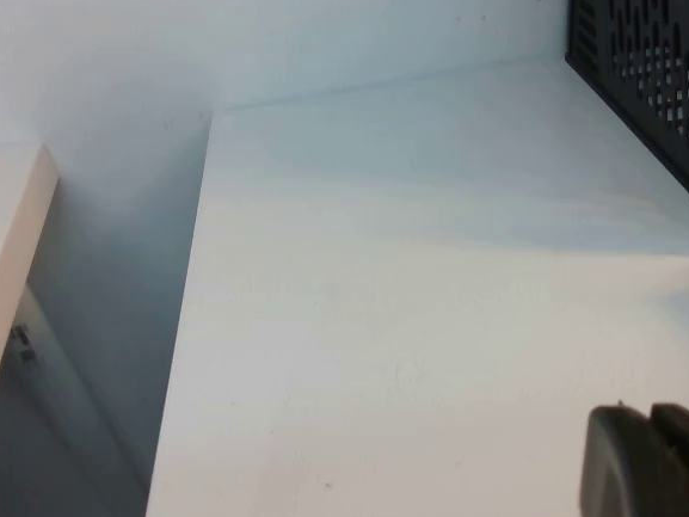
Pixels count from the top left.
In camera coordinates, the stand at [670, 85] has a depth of 17 inches.
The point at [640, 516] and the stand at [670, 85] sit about 16 inches from each other.
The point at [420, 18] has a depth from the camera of 23 inches.
